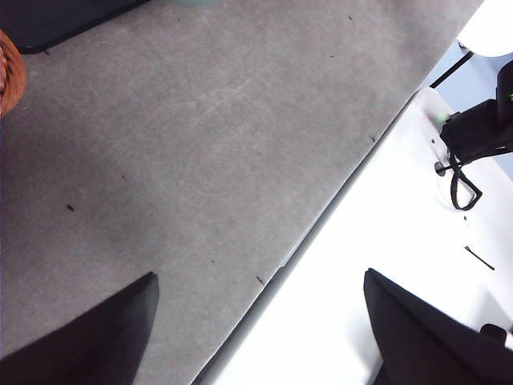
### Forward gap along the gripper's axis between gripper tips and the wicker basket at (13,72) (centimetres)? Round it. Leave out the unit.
11

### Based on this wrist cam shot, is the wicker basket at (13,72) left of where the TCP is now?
Yep

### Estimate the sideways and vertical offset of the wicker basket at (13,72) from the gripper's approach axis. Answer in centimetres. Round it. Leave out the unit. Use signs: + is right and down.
(-14, -6)

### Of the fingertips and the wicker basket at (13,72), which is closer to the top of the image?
The wicker basket at (13,72)

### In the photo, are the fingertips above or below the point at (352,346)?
Above

